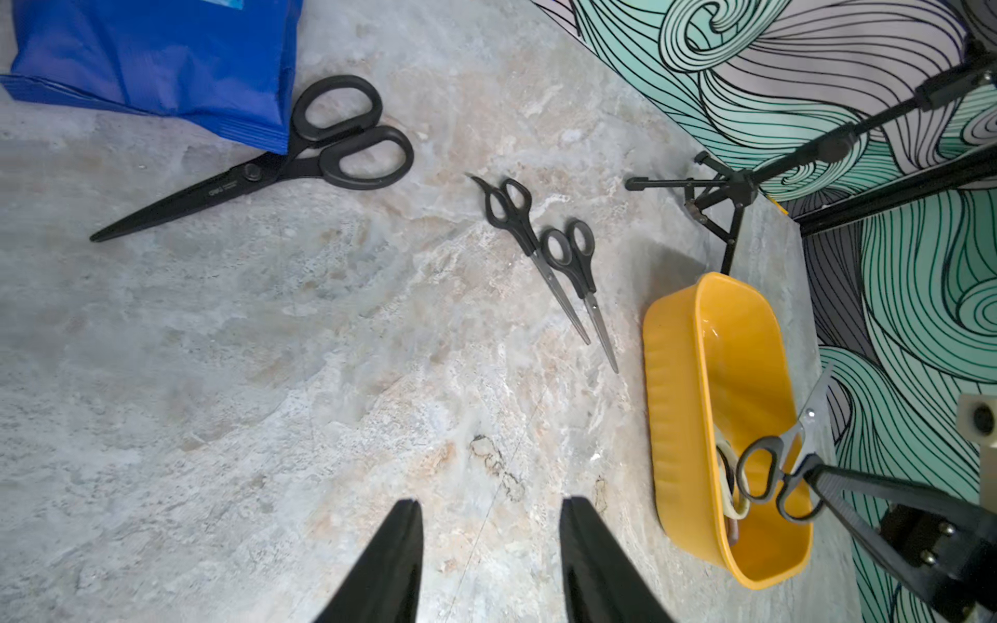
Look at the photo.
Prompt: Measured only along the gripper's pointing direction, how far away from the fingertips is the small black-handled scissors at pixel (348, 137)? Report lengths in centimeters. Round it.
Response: 19

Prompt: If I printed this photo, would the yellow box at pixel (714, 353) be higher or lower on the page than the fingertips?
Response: higher

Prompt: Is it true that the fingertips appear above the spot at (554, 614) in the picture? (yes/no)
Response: yes

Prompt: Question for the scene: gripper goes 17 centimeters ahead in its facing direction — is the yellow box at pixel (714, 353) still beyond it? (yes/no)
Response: yes

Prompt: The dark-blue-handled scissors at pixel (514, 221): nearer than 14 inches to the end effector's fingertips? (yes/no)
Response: yes

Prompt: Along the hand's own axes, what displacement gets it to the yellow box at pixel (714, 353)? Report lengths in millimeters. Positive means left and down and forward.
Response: -263, 134, 287

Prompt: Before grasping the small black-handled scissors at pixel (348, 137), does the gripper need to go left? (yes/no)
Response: yes

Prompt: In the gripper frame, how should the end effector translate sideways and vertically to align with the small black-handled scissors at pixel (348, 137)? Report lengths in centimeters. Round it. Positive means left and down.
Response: 9, -8

